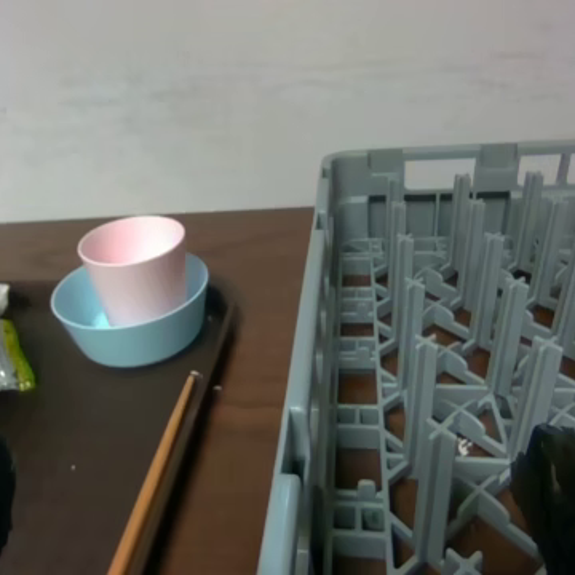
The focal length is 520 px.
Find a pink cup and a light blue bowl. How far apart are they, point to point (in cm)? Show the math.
Pink cup: pixel (150, 280), depth ≈ 35.0 cm
Light blue bowl: pixel (131, 345), depth ≈ 36.0 cm
Difference in the image plane ≈ 4.8 cm
Depth difference = 36.0 - 35.0 = 1.0 cm
Straight-line distance = √(difference in the image plane² + depth difference²) = √(4.8² + 1.0²) = 4.9 cm
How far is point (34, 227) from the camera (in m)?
0.64
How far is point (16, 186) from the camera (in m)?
0.64
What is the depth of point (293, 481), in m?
0.17
